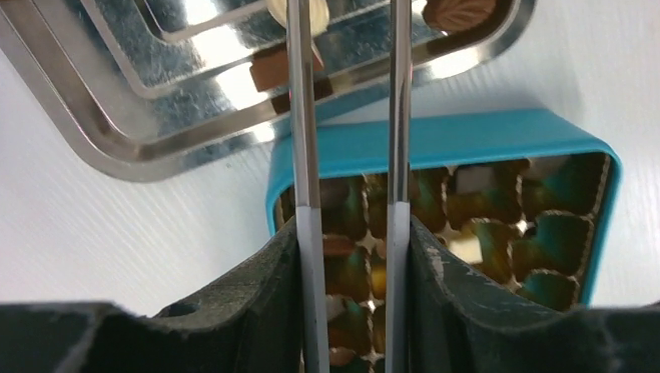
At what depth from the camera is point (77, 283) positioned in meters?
0.288

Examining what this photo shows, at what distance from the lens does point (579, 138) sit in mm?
208

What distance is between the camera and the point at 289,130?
241 mm

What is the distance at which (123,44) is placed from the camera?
0.223 meters

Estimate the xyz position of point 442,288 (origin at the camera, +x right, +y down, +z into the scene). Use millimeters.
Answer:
(22, 20, 83)

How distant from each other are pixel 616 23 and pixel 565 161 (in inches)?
3.36

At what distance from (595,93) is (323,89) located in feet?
0.551

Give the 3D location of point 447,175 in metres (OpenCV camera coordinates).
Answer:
(0.065, -0.006, 0.235)

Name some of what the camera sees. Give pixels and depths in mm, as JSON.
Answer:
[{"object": "steel tray", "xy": [130, 142], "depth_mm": 246}]

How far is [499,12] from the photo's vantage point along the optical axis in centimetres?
21.9

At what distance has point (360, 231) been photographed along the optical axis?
0.760ft

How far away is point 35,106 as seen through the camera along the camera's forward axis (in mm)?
235

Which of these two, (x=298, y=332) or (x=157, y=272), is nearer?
(x=298, y=332)

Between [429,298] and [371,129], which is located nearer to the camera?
[429,298]

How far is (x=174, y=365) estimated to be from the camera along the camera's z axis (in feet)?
0.156

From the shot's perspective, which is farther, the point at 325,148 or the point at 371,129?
the point at 371,129

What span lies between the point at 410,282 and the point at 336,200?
132 mm

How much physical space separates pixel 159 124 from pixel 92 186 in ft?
0.186
